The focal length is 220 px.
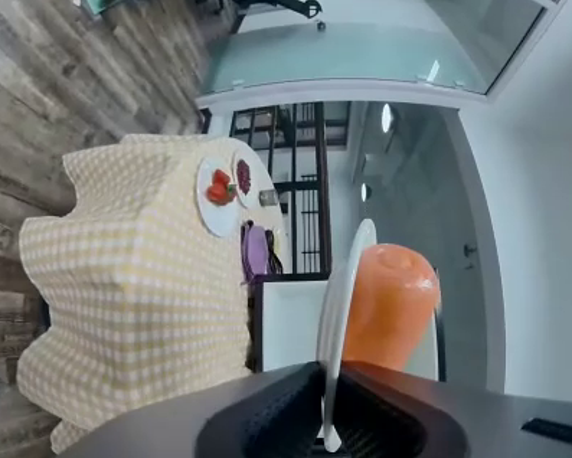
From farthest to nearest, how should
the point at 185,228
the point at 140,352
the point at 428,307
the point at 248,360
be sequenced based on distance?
the point at 248,360
the point at 185,228
the point at 140,352
the point at 428,307

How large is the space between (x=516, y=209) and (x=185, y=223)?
182.8 cm

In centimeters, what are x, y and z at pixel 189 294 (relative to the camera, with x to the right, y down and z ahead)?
(-14.2, 9.1, 30.2)

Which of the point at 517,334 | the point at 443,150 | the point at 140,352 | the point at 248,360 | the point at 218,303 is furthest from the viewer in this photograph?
the point at 443,150

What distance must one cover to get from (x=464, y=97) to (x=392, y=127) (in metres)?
2.369

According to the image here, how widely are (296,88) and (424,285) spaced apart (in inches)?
64.27

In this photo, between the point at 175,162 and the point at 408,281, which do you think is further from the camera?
the point at 175,162

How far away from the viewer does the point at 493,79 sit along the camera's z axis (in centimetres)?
99.8

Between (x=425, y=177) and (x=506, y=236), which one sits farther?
(x=425, y=177)

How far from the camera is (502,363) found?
2.408ft

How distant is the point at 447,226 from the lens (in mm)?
2225

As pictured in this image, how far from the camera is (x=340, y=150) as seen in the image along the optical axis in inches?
158.53

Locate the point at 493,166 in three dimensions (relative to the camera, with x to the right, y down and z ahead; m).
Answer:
(1.445, -0.507, 1.119)

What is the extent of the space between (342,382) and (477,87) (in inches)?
81.83

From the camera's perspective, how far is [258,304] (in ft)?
1.603

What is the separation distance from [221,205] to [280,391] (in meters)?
0.373

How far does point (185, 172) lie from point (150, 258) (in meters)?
0.141

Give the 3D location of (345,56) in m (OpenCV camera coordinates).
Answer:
(0.377, -1.291, 1.377)

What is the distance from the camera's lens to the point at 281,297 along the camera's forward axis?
0.495m

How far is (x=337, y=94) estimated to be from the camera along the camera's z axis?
4.568 ft

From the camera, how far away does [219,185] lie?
1.267 feet

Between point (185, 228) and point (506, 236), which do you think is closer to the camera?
point (185, 228)

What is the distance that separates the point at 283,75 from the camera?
140.6 centimetres
